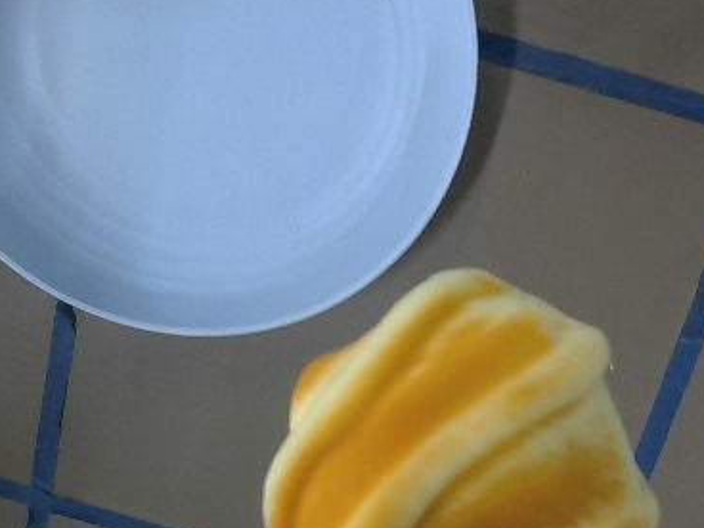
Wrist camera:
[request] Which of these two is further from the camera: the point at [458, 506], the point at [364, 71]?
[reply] point at [364, 71]
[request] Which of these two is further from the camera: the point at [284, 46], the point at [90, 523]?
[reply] point at [90, 523]
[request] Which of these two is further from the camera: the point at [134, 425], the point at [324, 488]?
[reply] point at [134, 425]
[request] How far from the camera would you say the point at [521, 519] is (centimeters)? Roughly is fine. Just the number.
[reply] 13
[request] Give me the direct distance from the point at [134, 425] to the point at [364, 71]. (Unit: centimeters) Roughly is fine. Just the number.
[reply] 18
